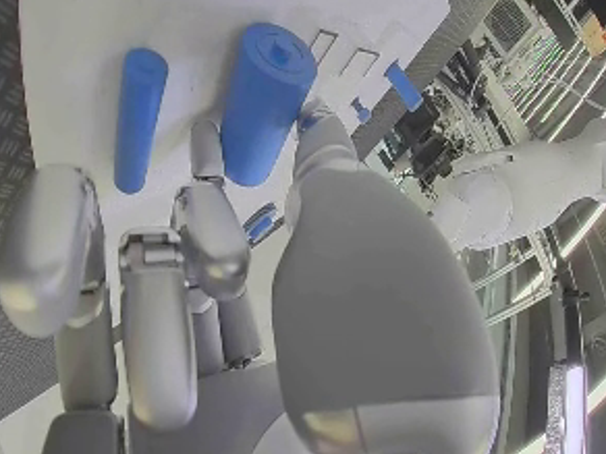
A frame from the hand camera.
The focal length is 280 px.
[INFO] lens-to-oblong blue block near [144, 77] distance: 7.6 cm
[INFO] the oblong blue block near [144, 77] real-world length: 4.9 cm
